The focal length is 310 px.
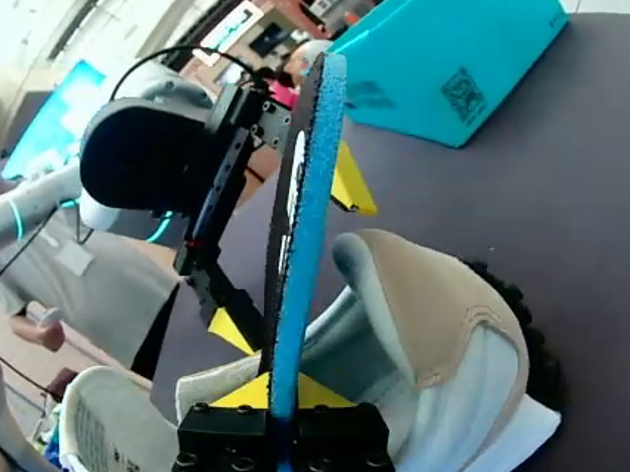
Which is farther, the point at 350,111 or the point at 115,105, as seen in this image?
the point at 350,111

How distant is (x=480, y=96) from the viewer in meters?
0.255

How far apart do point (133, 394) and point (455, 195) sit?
0.265m

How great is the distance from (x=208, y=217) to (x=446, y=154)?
23.7 centimetres

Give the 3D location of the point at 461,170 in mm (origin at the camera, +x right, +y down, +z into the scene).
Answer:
(135, -62, 260)

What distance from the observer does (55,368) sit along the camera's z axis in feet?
5.834

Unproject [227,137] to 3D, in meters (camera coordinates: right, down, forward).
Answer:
(-0.050, -0.059, 0.173)

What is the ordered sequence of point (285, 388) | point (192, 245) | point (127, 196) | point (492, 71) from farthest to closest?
point (492, 71) > point (192, 245) > point (127, 196) > point (285, 388)

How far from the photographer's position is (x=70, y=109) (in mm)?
1065

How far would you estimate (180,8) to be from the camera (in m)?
4.685

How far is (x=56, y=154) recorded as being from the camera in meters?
1.083

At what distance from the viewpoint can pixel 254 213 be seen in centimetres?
71.7

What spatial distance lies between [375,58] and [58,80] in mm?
6558

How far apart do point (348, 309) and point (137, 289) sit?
0.886 metres

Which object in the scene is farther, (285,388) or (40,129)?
(40,129)

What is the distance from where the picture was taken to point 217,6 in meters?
5.084

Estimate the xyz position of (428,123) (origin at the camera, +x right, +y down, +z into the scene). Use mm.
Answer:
(120, -118, 295)

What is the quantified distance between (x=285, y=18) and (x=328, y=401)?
23.502 feet

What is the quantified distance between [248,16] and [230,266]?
6824 millimetres

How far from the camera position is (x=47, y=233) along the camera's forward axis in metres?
0.644

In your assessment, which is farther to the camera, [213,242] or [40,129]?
[40,129]

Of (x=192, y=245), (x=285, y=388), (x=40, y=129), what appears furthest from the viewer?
(x=40, y=129)

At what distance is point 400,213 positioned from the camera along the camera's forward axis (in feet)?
0.958
